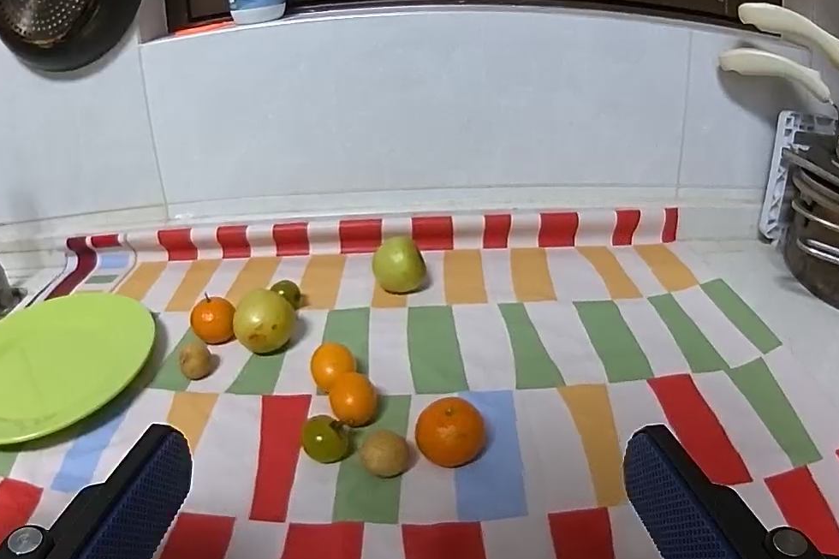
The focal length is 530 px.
Operator: What does the large pale green fruit located at x=264, y=321 measure across (inches)?
Robot: About 1.8 inches.
